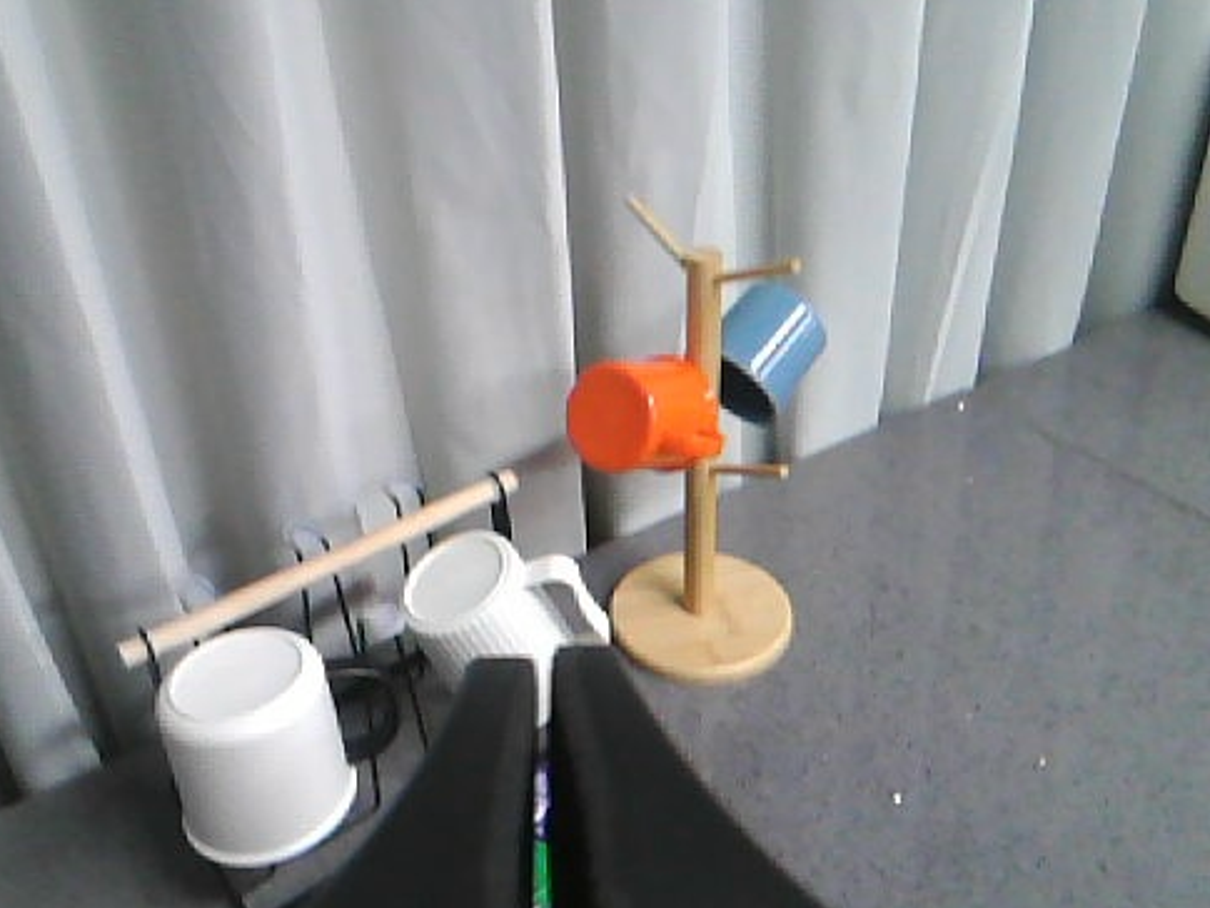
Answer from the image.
depth of the plain white mug at (265, 779) -> It's roughly 63.2 centimeters from the lens.
5 centimeters of clearance, enough for the plain white mug at (265, 779)? Reply YES or NO. -> NO
Work out how long the plain white mug at (265, 779) is. -> close to 12.2 centimeters
